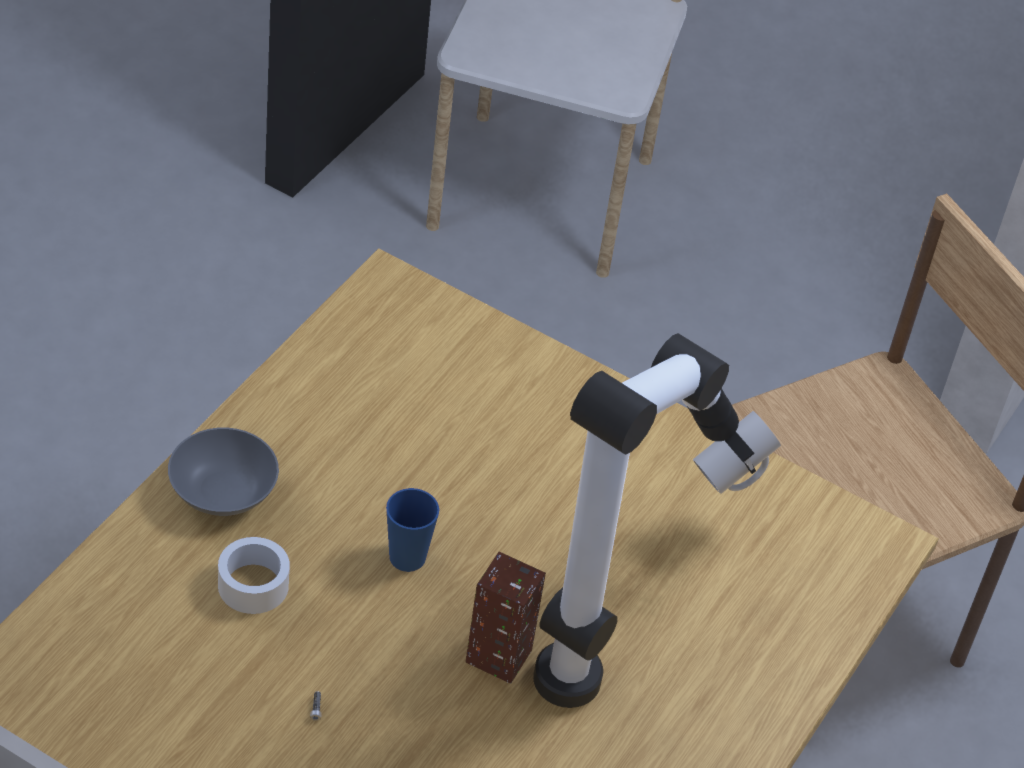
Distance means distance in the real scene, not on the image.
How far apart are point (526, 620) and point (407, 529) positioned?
0.232m

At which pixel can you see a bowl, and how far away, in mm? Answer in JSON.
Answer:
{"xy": [223, 471], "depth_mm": 3541}

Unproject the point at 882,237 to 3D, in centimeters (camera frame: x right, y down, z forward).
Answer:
(81.4, -32.2, 521.0)

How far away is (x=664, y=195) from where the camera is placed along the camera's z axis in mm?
5232

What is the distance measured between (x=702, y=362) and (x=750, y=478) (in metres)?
0.398

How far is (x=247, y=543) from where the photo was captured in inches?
133.81

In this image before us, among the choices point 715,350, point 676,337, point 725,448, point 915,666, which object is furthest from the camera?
point 715,350

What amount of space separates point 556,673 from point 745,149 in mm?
2308

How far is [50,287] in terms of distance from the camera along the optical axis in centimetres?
486.0

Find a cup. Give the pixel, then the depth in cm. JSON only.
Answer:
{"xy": [410, 527], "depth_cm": 346.3}

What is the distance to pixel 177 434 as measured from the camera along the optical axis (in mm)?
4628

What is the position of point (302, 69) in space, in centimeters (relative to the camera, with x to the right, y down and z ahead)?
(-42.9, -64.4, 485.7)

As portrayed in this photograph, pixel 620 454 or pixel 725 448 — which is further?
pixel 725 448

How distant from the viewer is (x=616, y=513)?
3037mm

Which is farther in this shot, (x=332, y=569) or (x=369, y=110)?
(x=369, y=110)

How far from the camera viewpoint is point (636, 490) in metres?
3.602

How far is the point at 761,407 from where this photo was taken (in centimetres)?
420.1

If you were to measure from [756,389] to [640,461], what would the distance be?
4.143 feet

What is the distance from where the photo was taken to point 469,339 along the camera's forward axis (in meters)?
3.780
